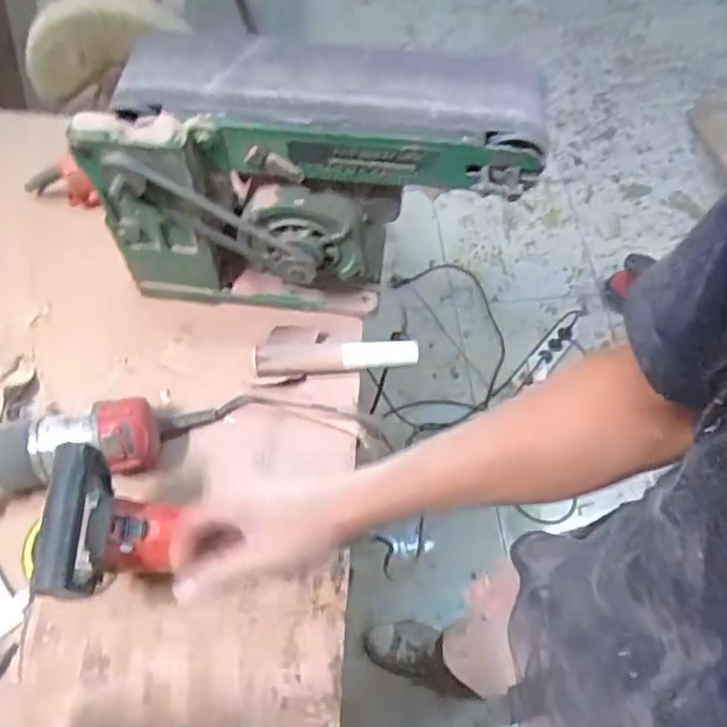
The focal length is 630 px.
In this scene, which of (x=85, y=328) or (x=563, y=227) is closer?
(x=85, y=328)

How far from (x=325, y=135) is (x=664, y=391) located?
357mm

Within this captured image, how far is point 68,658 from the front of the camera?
0.599m

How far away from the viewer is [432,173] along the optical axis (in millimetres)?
577

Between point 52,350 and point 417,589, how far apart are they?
843 mm

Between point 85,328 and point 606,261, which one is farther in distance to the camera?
point 606,261

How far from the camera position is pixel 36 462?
61.7cm

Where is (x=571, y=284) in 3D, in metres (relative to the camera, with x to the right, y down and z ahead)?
(0.563, -0.215, 1.695)

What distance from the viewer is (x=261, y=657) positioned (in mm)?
610

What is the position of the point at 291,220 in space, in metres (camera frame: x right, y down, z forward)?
(-0.073, -0.145, 0.634)

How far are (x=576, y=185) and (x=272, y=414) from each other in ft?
4.928

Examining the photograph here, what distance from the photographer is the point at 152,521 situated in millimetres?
572

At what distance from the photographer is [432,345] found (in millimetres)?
1552

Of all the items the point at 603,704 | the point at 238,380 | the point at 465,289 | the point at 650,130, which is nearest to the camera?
the point at 603,704

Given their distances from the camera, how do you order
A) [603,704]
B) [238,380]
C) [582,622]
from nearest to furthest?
[603,704] → [582,622] → [238,380]

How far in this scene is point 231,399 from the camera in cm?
70.9

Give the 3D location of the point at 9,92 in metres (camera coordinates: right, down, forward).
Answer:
(-0.634, -0.485, 1.119)

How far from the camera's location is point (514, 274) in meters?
1.693

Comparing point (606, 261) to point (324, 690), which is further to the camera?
point (606, 261)

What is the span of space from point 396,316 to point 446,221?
0.316 metres

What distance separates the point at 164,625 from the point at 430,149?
1.706 ft

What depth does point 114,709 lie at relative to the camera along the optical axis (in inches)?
23.07

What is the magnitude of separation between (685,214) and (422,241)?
0.818 metres
